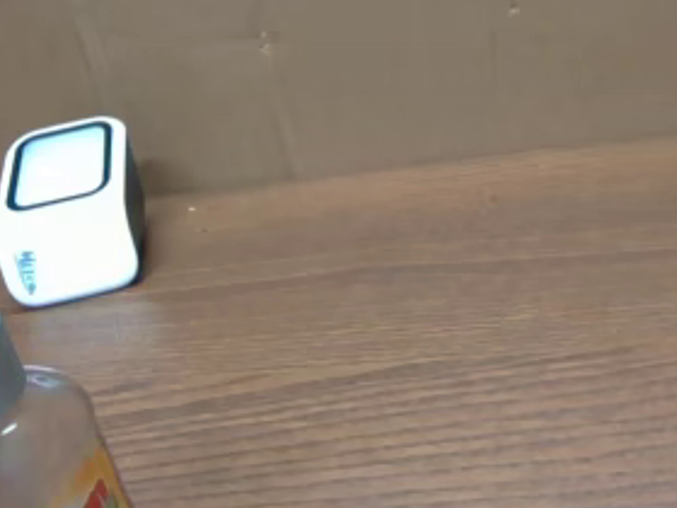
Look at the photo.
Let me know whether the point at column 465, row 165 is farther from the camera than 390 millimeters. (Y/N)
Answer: Y
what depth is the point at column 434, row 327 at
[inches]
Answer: 17.3 inches
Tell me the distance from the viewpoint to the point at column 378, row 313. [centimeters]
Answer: 46.2 centimeters
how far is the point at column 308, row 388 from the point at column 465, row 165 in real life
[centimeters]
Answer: 26.9 centimeters
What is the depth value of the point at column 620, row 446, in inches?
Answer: 13.2 inches
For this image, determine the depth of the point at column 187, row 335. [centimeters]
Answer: 48.3 centimeters
